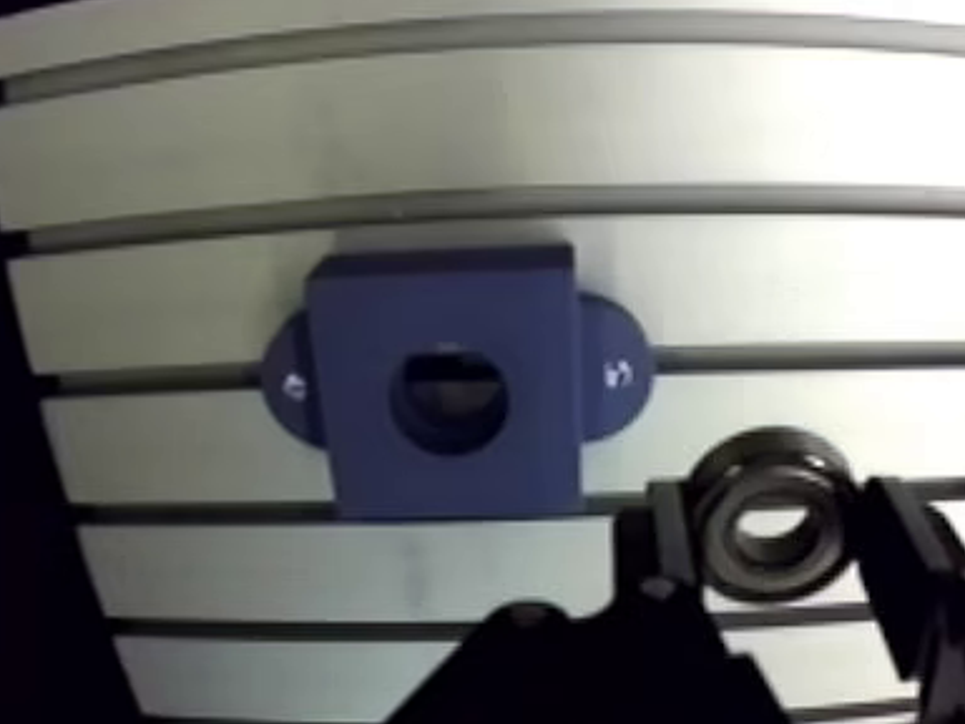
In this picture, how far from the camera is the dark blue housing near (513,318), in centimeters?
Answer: 26.2 cm
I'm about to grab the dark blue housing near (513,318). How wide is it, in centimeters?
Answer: 7.9 cm
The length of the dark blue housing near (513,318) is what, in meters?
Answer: 0.119 m
